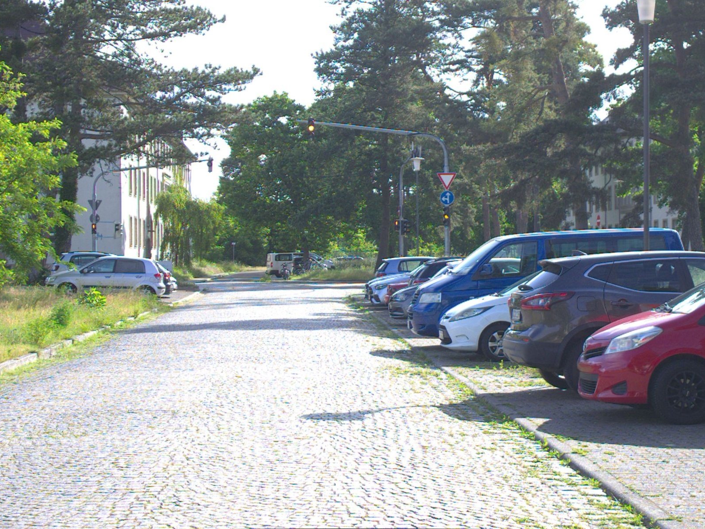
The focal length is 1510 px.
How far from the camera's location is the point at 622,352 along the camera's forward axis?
14.0 m

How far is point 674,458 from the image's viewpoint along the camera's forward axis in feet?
38.6

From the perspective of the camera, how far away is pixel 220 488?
9873 mm

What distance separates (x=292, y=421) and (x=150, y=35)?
191 ft

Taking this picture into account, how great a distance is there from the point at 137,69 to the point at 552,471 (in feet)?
189

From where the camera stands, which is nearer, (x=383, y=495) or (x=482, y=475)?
(x=383, y=495)

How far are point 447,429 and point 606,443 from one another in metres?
1.57

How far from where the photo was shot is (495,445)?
12799mm

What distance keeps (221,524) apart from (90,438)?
4515 millimetres

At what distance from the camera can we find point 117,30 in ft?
207

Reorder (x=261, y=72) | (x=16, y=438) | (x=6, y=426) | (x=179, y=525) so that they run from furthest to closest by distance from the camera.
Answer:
(x=261, y=72)
(x=6, y=426)
(x=16, y=438)
(x=179, y=525)

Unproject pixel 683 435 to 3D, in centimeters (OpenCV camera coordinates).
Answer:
(290, 149, 1323)

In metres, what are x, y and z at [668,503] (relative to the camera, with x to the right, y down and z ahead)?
(2.01, 1.51, 9.63)

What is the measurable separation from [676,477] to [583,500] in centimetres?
119

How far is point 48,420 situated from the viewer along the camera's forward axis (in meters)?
14.2

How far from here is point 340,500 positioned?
961cm

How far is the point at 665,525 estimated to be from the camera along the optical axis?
8.97m

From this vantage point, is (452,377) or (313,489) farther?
(452,377)

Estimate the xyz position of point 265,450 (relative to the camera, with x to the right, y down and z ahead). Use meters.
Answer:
(-0.69, 1.46, 11.89)

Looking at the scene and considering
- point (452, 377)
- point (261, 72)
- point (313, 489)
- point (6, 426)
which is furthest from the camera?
point (261, 72)

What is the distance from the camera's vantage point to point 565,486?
10.6 meters

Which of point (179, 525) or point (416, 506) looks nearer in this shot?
point (179, 525)

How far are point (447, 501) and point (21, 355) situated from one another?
1378 cm
